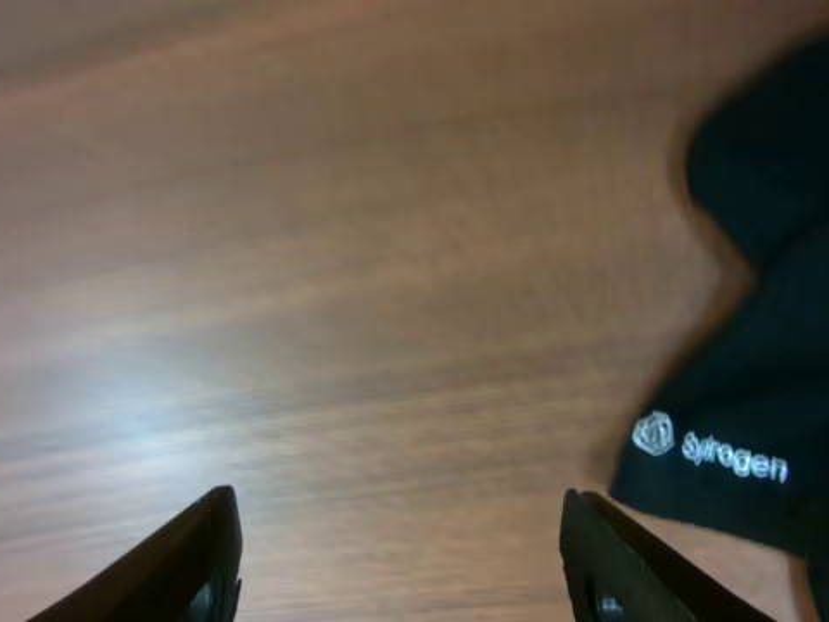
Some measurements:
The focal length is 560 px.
lateral correction for the small white logo at pixel x=653, y=432 ... right 101 millimeters
the black fabric at pixel x=826, y=382 left-right relation to gripper ... right
the small white logo at pixel x=653, y=432 depth value ... 237 millimeters
